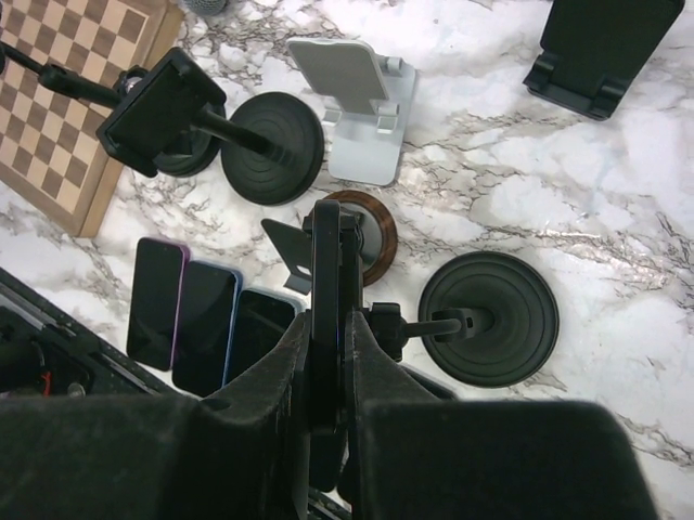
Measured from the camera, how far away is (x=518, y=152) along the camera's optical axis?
0.355 meters

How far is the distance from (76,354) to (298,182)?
0.376 meters

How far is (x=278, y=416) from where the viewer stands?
0.246 feet

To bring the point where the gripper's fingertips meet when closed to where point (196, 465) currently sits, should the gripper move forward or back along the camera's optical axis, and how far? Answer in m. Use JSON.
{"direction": "back", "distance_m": 0.106}

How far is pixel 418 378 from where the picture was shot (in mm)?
384

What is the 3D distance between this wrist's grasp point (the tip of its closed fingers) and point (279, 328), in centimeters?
28.7

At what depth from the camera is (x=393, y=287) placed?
39.4cm

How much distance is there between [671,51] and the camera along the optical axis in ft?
1.038

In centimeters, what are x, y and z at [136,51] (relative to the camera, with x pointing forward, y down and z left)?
(46.1, -23.1, 23.4)

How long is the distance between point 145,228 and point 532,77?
16.88 inches

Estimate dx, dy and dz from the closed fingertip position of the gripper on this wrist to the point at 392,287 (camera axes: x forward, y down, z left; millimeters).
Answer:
(246, 4, -45)

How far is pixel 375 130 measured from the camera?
0.388 metres

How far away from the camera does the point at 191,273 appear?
0.461 meters

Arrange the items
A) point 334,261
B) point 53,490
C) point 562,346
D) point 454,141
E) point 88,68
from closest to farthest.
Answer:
point 53,490
point 334,261
point 562,346
point 454,141
point 88,68

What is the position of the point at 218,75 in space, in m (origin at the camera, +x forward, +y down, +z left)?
(0.455, -0.201, 0.141)

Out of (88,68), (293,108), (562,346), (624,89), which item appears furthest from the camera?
(88,68)

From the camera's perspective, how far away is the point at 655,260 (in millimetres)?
323

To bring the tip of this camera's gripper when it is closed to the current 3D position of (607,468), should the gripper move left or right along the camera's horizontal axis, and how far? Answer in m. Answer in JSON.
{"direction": "right", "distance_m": 0.025}

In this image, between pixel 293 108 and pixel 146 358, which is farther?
pixel 146 358

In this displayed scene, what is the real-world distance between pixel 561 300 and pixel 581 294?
0.016 meters

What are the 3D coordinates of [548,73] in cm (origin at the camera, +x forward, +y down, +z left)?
(32.8, -14.7, -15.4)

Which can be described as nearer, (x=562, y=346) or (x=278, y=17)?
(x=562, y=346)

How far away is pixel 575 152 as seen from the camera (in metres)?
0.340

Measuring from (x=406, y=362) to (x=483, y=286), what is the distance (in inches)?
3.94

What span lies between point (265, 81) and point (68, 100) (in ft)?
0.830

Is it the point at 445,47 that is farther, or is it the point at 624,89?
the point at 445,47

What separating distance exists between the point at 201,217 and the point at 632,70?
0.406m
